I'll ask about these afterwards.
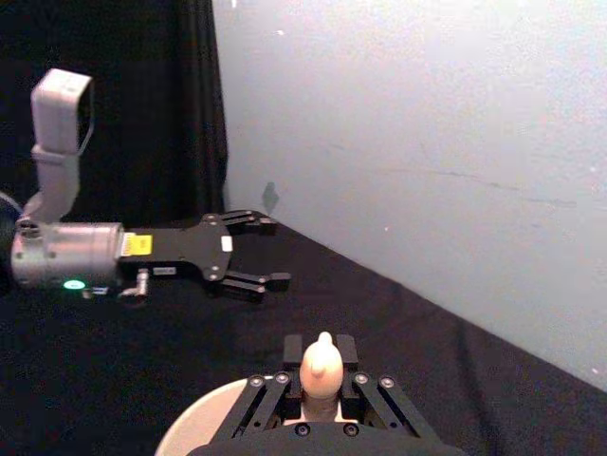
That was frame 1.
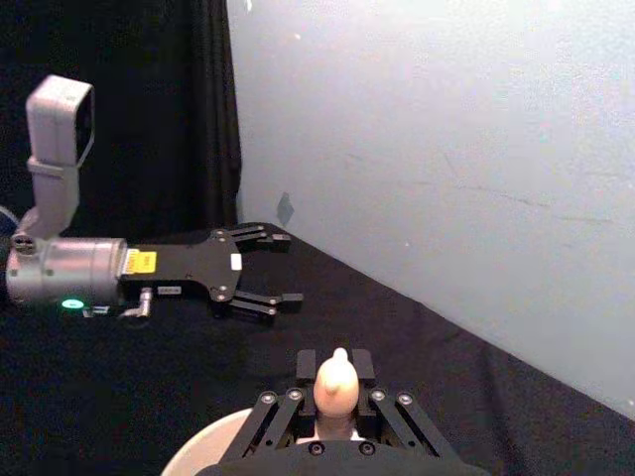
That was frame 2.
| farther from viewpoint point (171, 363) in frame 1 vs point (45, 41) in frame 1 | point (45, 41) in frame 1 |
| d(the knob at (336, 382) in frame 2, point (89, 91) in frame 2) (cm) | 23.2 |
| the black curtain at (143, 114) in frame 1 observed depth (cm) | 86.8 |
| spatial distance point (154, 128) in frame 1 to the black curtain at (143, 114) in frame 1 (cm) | 3.9 |
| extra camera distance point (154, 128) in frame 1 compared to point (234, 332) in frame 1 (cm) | 43.5 |
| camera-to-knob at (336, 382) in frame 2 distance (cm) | 13.0 |
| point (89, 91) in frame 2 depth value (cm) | 24.1 |
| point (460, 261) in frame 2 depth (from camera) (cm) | 49.3 |
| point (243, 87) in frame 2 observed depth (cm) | 87.6 |
